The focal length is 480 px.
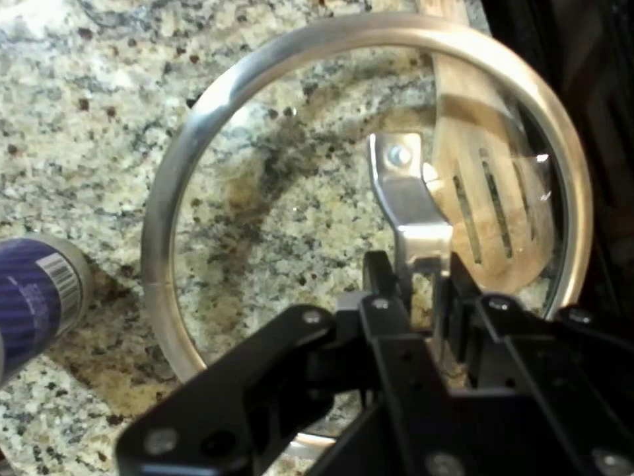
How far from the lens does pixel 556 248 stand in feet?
0.754

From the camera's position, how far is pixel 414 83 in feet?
0.712

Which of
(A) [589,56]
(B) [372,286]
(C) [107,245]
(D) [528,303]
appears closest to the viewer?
(B) [372,286]

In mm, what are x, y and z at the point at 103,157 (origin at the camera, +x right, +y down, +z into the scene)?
(-89, -34, 205)

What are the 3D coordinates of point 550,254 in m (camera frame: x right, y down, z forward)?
(0.111, 0.008, 0.229)

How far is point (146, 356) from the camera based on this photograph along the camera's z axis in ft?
0.708

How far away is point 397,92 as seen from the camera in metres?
0.217

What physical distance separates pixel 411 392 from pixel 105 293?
16.5 cm

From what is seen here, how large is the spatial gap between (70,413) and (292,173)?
143 mm

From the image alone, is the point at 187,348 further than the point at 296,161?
No

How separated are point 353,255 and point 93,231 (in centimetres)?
11.3

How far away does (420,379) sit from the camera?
0.299 feet

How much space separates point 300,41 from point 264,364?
4.35 inches

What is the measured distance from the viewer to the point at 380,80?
215 mm

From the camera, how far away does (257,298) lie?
21.9cm

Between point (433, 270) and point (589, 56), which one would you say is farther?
point (589, 56)

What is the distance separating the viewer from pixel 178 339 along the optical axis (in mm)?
185

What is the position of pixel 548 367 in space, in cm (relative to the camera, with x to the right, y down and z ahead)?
(4.6, 2.6, 9.5)

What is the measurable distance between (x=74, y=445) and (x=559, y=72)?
265 mm

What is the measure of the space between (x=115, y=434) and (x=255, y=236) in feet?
0.356

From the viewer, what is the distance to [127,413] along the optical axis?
0.714 feet

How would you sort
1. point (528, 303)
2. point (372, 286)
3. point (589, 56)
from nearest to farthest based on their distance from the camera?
point (372, 286) → point (589, 56) → point (528, 303)
